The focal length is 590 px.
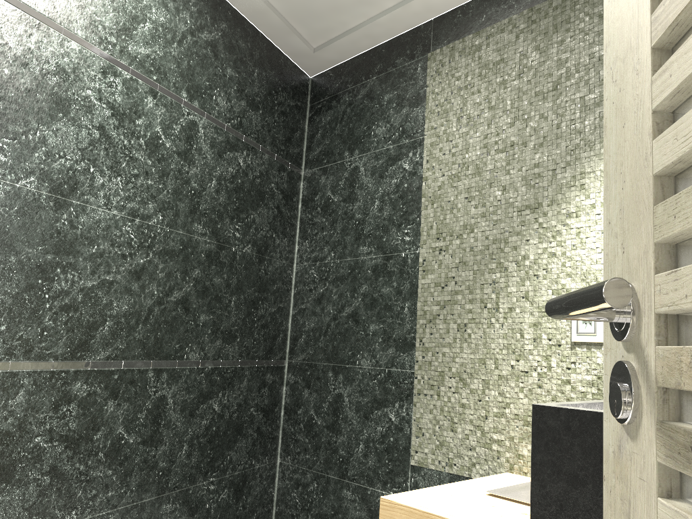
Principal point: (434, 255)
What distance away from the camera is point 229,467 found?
2.87 meters

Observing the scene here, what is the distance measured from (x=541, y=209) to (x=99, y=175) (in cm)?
165

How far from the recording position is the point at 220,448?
2810 millimetres

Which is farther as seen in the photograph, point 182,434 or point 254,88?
point 254,88

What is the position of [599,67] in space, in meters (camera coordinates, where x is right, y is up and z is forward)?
(0.62, 0.71, 2.23)

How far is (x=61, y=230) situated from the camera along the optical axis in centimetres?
201

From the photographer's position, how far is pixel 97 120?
7.05ft

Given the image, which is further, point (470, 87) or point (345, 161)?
point (345, 161)

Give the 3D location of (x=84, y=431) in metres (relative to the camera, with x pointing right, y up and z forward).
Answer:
(-1.24, -0.62, 2.09)

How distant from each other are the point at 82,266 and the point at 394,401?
139 cm

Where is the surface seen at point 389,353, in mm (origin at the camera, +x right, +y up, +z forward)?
(-213, -467, 2793)

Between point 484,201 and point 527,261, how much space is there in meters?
0.36

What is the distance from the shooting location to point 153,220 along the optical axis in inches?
94.7

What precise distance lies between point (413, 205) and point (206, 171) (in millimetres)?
965

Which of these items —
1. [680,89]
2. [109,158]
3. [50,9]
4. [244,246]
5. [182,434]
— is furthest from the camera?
[244,246]

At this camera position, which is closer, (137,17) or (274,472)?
(137,17)

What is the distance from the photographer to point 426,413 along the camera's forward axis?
101 inches

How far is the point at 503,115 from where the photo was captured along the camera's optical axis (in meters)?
2.52

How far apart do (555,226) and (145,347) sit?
1.69 meters

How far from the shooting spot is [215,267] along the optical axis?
2775 millimetres

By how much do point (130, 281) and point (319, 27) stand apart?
5.42 feet

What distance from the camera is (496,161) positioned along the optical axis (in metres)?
2.51

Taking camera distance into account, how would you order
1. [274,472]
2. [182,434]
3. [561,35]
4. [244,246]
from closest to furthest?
1. [561,35]
2. [182,434]
3. [244,246]
4. [274,472]
